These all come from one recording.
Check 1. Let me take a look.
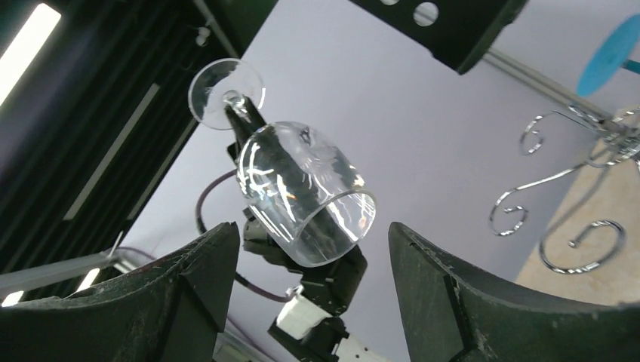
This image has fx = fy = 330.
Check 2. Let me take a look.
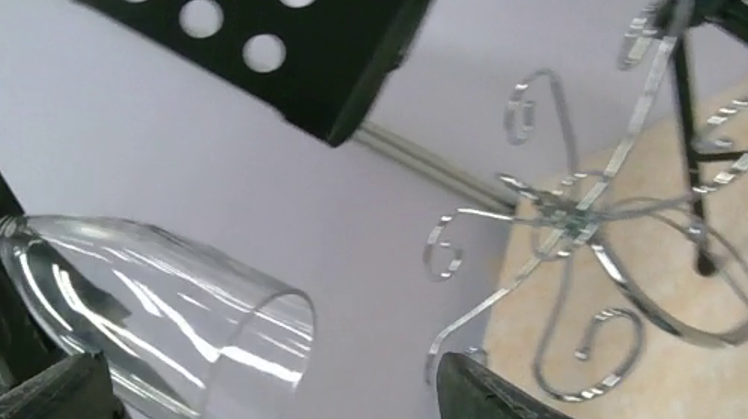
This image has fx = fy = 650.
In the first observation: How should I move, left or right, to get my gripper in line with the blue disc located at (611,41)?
right

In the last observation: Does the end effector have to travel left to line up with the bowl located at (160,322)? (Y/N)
Y

